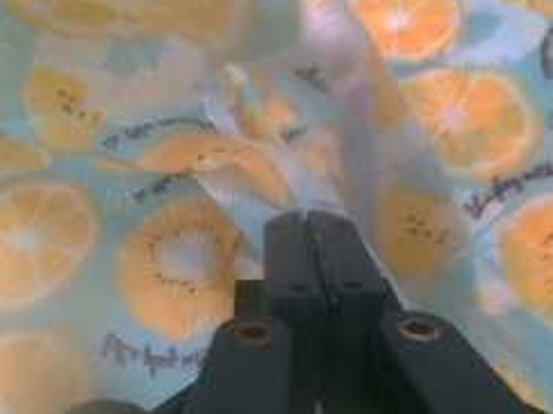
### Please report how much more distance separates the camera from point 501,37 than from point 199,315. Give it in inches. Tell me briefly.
By about 2.2 in.

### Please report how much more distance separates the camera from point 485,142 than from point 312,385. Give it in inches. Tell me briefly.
By about 3.4 in.

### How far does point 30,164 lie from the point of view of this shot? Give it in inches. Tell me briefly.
Depth: 6.7 in.

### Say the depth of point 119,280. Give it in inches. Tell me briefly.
Maybe 5.6 in.

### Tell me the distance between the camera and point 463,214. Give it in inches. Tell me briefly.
Roughly 5.8 in.

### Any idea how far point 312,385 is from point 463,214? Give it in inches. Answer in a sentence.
That's roughly 3.5 in.

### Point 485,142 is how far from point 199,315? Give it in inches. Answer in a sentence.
The distance is about 4.2 in.

